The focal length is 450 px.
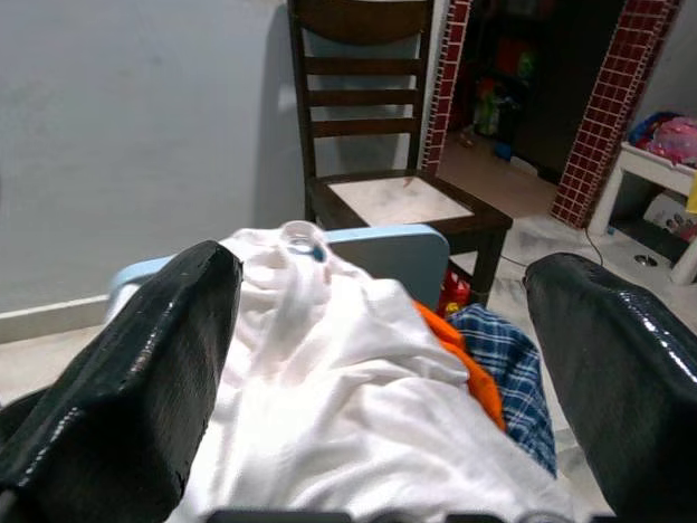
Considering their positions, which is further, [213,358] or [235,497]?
[235,497]

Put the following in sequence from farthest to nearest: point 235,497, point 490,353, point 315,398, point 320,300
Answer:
1. point 490,353
2. point 320,300
3. point 315,398
4. point 235,497

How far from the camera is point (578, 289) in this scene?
82mm

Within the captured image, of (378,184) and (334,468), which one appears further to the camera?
(378,184)

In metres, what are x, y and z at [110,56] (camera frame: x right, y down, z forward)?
(-0.508, -0.436, 0.955)

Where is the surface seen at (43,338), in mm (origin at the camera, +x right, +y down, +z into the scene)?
(-821, 205, 1210)

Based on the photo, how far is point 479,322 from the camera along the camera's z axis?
0.40 metres

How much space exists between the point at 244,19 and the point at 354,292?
0.96m

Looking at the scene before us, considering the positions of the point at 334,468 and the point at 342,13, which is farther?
the point at 342,13

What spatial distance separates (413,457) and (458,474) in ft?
0.07

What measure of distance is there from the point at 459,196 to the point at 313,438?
3.361 feet

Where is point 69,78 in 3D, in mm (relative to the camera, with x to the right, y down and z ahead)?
(-586, -384, 944)

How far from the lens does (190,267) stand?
0.08m

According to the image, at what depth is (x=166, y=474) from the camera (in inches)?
2.67

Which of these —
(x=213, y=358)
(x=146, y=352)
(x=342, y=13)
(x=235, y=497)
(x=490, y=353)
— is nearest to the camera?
(x=146, y=352)

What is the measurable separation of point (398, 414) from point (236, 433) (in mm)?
82

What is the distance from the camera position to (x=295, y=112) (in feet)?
3.89

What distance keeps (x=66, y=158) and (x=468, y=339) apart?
39.76 inches

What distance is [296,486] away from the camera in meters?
0.18

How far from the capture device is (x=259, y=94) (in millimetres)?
1127

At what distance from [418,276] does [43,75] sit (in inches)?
35.25

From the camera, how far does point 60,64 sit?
92.6cm

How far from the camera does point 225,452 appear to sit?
0.21 metres
